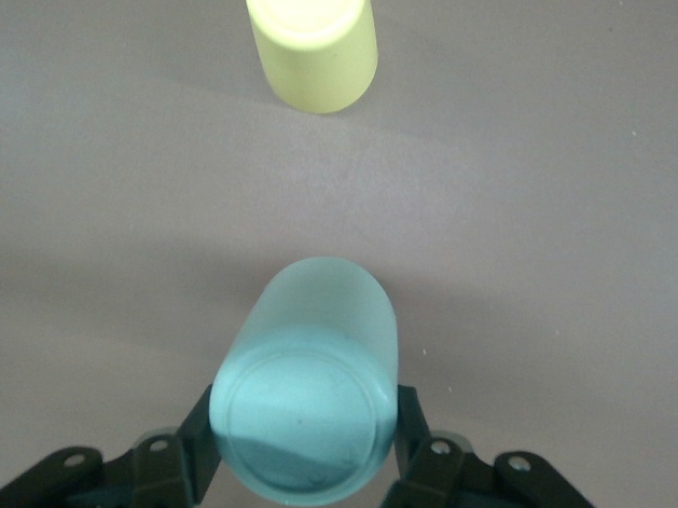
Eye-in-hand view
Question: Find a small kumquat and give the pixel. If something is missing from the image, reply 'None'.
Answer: None

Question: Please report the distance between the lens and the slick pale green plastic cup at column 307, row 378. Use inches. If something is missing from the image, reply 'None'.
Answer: 4.5

